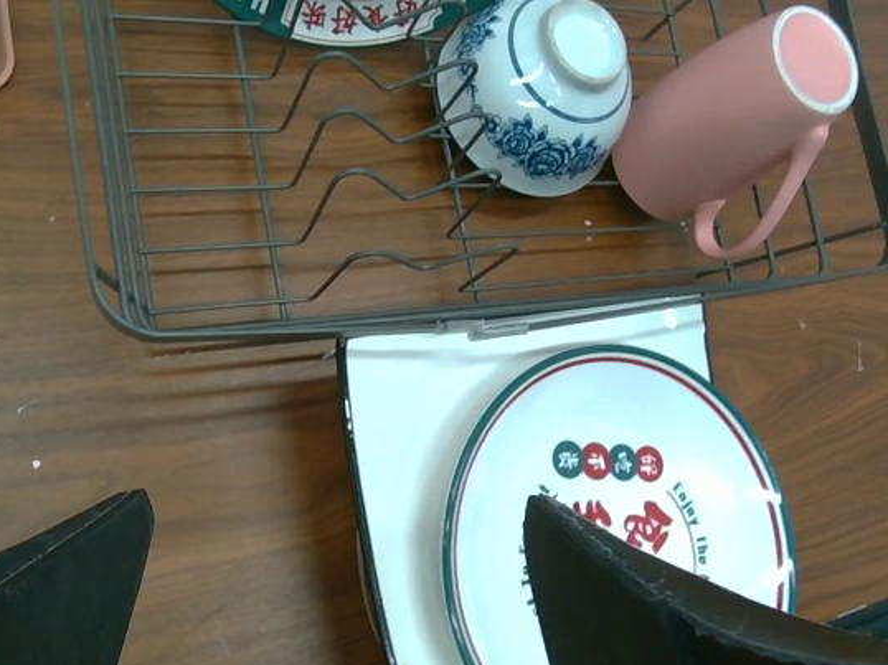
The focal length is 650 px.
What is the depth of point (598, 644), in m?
0.103
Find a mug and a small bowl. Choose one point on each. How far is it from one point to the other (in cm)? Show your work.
Mug: pixel (753, 103), depth ~ 31.8 cm
Small bowl: pixel (548, 83), depth ~ 33.0 cm
Offset across the image ~ 10.0 cm
Depth offset = 33.0 - 31.8 = 1.2 cm
Straight-line distance = sqrt(offset across the image**2 + depth offset**2) = sqrt(10.0**2 + 1.2**2) = 10.1 cm
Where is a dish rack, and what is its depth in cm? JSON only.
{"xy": [278, 188], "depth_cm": 34.7}
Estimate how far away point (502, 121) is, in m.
0.341
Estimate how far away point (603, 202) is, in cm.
42.2
